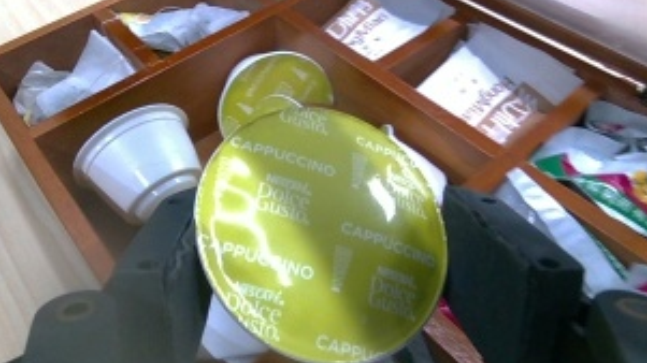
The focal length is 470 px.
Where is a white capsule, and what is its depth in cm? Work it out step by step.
Position in the image: (134, 160)
Edges: (97, 192), (185, 130)
Span in pixels = √((185 - 97)² + (192 - 130)²) = 108 px
Real span ≈ 4.2 cm
Depth = focal length · real span / span in pixels = 470 · 4.2 / 108 = 18.3 cm
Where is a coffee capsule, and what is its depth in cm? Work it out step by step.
Position in the image: (321, 230)
Edges: (212, 159), (434, 307)
Span in pixels = √((434 - 212)² + (307 - 159)²) = 267 px
Real span ≈ 4.8 cm
Depth = focal length · real span / span in pixels = 470 · 4.8 / 267 = 8.4 cm
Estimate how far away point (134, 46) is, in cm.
20.7
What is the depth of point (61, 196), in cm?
15.7
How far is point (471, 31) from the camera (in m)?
0.206
